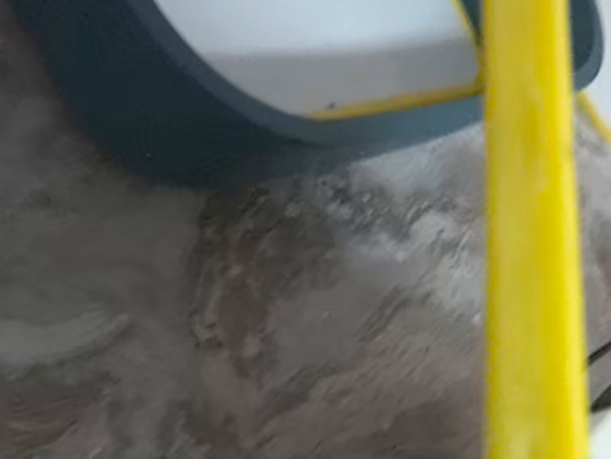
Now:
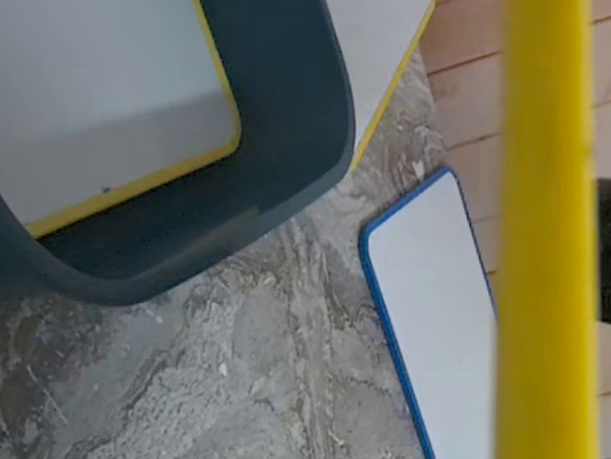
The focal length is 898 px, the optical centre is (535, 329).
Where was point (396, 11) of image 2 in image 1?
out of view
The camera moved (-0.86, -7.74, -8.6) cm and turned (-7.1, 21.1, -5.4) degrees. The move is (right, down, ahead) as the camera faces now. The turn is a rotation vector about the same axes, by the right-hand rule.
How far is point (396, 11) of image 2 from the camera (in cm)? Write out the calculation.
Same point in image 1: out of view, so can't triangulate
Depth by eye ~ 70.7 cm
